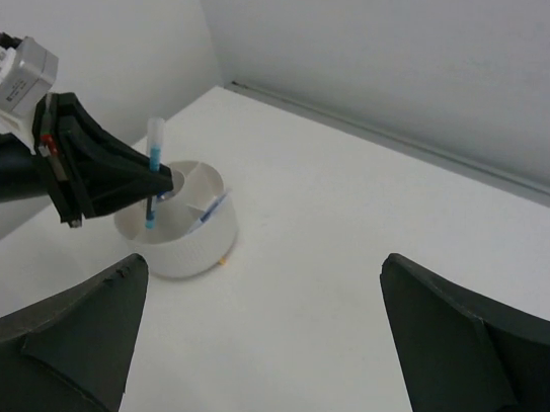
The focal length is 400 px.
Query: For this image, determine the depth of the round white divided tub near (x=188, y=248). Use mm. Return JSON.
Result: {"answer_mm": 475}
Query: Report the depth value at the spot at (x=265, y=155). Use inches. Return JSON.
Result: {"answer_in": 26.7}
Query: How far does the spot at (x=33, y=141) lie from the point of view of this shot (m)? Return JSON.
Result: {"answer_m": 0.296}
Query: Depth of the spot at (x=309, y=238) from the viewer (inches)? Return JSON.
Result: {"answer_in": 21.5}
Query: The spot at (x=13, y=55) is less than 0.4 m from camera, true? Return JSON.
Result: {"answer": true}
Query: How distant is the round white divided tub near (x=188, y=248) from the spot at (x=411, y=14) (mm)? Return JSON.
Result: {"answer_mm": 444}
